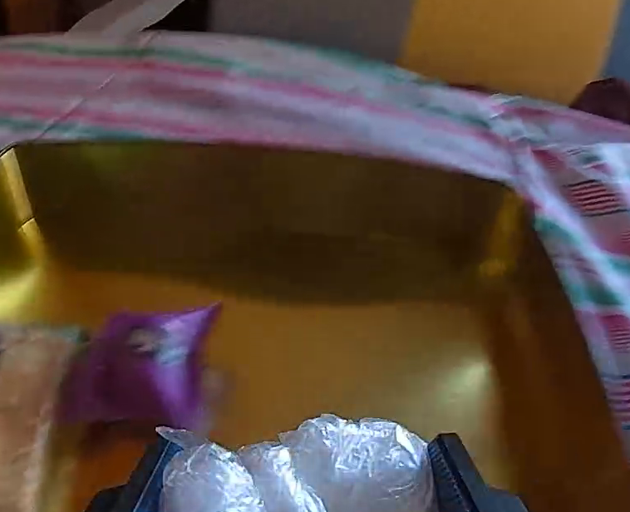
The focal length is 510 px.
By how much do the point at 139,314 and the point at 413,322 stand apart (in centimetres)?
12.6

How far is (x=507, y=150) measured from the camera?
37.9 centimetres

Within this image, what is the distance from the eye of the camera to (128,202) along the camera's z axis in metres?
0.259

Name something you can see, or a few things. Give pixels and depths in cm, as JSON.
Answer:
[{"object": "long snack packet", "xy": [1, 433], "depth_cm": 15.2}, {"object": "purple pouch", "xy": [142, 371], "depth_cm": 16.8}, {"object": "gold-lined box", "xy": [499, 233], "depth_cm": 25.8}]

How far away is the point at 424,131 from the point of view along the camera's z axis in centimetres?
38.0

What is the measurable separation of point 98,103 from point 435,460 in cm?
37.1

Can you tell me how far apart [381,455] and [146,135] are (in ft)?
0.977

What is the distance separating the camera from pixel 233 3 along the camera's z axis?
0.889m

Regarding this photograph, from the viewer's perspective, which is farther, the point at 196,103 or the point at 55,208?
the point at 196,103

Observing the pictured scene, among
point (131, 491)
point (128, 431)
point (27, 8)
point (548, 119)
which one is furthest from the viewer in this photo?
point (27, 8)

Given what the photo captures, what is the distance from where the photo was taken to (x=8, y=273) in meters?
0.234

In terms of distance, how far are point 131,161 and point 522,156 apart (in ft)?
0.948

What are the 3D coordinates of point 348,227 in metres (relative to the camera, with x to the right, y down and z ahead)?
(0.018, -0.015, 0.271)

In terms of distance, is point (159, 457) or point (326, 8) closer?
point (159, 457)

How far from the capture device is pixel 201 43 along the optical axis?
0.451 meters

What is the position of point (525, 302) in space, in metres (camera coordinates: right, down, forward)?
(0.102, 0.021, 0.231)

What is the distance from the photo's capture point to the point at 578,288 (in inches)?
10.75

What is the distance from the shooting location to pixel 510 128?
0.410 meters
